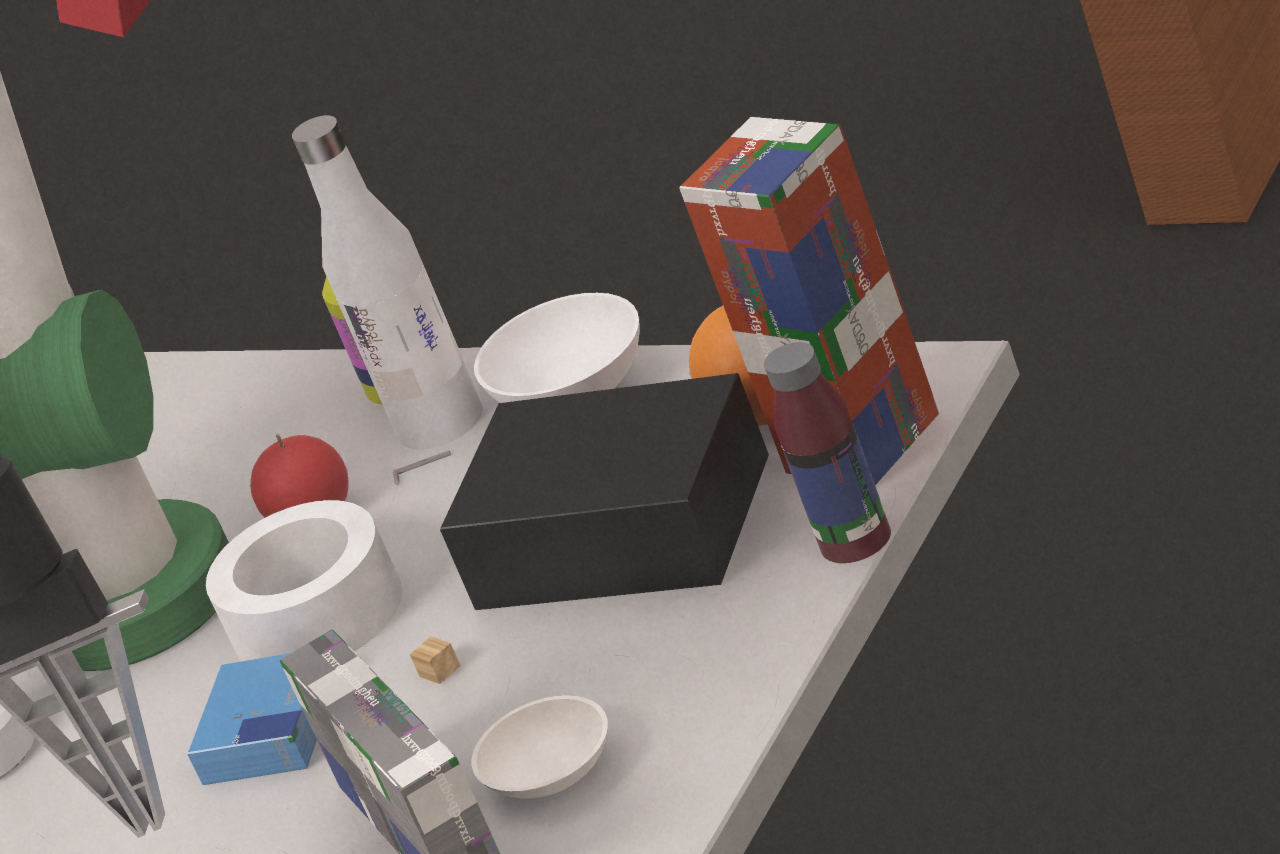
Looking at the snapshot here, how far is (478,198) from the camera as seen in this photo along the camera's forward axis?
4231 millimetres

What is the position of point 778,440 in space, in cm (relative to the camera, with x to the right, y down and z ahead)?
(8.4, 0.8, 231.9)

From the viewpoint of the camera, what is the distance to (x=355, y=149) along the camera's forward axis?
14.527 ft

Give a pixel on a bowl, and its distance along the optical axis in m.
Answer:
[541, 747], 2.180 m

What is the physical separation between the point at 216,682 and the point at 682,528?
30.2cm

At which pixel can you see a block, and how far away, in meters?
(435, 660), 2.265 meters

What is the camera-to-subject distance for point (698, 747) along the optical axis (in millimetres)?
2139

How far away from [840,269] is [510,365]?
34.2cm

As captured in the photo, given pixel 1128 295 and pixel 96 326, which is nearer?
pixel 96 326

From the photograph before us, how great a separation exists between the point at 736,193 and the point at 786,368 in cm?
10.7

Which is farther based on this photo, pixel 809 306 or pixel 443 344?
pixel 443 344

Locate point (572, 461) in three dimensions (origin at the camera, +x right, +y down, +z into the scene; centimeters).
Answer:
(-4.1, 2.1, 230.3)

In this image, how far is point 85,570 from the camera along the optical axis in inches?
79.61

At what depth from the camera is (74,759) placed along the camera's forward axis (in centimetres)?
204.5

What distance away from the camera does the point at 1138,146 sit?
12.058 ft

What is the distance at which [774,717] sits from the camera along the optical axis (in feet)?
7.019

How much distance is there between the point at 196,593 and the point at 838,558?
426 mm

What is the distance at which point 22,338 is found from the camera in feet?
7.610

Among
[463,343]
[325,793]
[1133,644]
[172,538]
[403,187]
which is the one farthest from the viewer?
[403,187]
